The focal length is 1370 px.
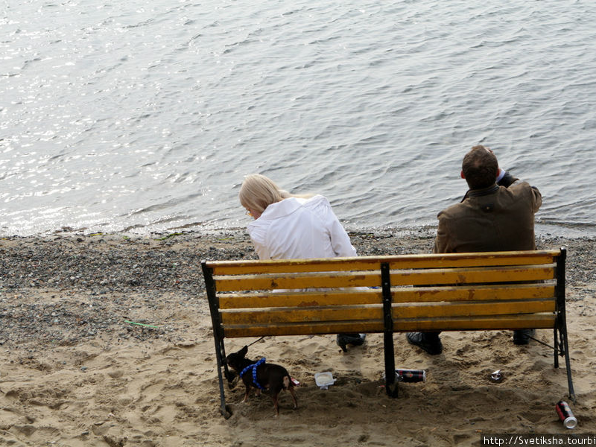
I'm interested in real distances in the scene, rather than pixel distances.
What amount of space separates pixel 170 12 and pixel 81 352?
36.6 metres

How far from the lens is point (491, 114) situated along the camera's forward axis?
27.5 metres

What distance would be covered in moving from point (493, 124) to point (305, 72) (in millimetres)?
8470

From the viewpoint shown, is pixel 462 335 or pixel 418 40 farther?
pixel 418 40

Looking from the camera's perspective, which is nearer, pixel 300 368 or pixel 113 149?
pixel 300 368

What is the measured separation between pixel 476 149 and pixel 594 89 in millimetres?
20643

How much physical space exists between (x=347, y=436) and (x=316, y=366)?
6.46 ft

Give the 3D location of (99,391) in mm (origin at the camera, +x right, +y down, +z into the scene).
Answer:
(-1383, 1171, 9541)

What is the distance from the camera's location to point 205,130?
29132mm

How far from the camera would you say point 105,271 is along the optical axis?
15.1 meters

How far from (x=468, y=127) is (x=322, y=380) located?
1793 centimetres

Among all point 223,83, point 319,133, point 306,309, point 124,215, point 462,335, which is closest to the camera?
point 306,309

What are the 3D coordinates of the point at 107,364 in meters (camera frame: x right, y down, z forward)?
(-1.45, 1.07, 10.40)

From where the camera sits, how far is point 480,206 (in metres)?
9.04

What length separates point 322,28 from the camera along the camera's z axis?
40222mm

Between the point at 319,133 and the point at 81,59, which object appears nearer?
the point at 319,133

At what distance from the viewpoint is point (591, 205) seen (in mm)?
20629

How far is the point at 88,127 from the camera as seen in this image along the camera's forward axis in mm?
30542

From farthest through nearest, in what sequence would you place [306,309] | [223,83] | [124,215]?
[223,83] > [124,215] > [306,309]

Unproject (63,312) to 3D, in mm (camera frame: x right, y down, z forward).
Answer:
(-2130, 809, 12444)

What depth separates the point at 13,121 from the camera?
32065 millimetres

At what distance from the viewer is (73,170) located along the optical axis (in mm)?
26450

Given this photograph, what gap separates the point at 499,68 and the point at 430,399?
78.7 ft
